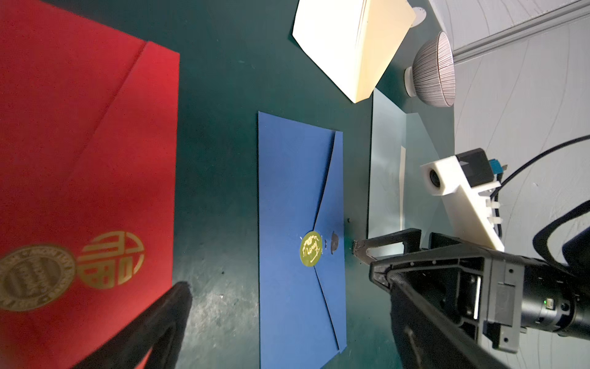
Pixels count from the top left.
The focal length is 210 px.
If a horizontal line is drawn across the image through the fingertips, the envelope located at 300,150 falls above it.
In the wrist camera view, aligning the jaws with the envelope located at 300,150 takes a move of 8 millimetres to the right and 23 millimetres up.
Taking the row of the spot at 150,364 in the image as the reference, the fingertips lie above it.
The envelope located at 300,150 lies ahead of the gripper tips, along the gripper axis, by 118 millimetres.
